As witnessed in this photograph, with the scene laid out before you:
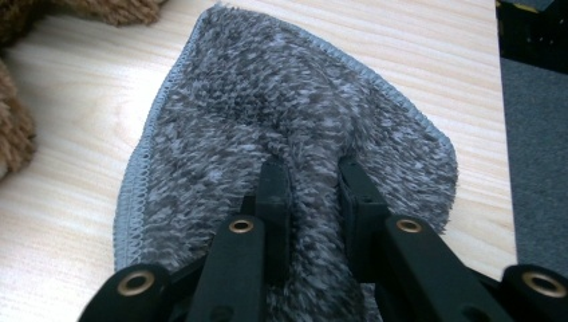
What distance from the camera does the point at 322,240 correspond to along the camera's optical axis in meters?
0.082

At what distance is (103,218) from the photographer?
5.52 inches

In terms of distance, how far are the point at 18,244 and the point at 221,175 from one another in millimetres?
109

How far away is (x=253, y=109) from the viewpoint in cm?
12.1

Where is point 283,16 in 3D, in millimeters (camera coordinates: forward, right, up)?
(208, 0, 103)

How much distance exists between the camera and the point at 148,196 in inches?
4.07

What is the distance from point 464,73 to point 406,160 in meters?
0.120

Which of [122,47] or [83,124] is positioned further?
[122,47]

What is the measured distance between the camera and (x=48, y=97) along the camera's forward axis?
0.542 ft

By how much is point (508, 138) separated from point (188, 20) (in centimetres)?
109.3

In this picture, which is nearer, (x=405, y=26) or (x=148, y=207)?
(x=148, y=207)

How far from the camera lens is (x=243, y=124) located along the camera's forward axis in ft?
0.402

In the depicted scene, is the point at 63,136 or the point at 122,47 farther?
the point at 122,47

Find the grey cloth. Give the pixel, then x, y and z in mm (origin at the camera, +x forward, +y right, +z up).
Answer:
(281, 106), at (112, -1, 21)

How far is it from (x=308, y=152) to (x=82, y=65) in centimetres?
16.4

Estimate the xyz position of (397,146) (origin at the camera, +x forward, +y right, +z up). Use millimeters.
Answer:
(128, 50, 6)

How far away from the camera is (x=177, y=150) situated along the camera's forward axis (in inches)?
4.55

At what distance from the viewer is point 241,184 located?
0.098m
